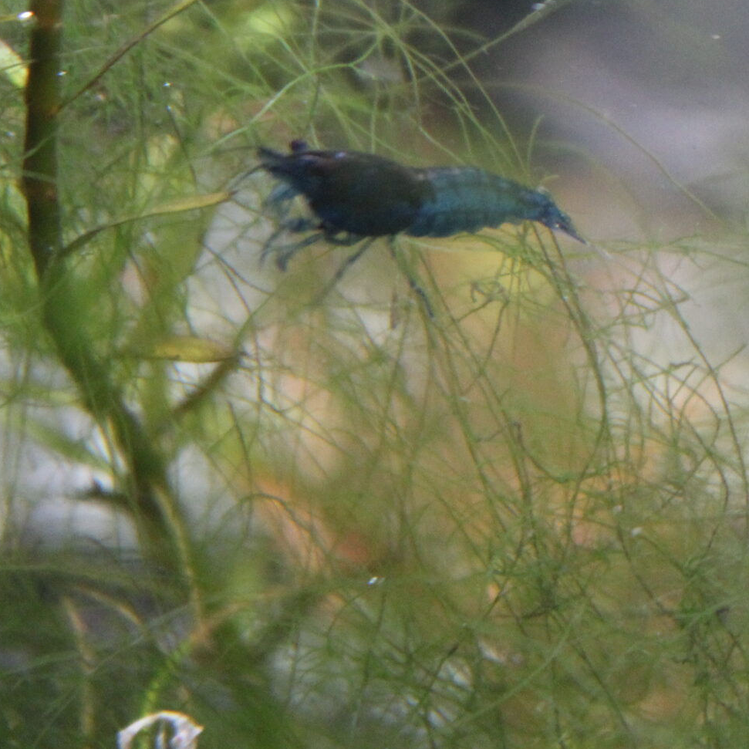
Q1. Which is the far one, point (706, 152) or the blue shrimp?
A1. Point (706, 152)

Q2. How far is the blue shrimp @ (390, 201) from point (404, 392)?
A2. Around 2.5 cm

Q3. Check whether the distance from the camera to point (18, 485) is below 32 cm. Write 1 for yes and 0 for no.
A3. 1

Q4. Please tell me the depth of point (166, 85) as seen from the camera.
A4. Around 11.5 cm

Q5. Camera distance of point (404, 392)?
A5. Around 12.3 cm

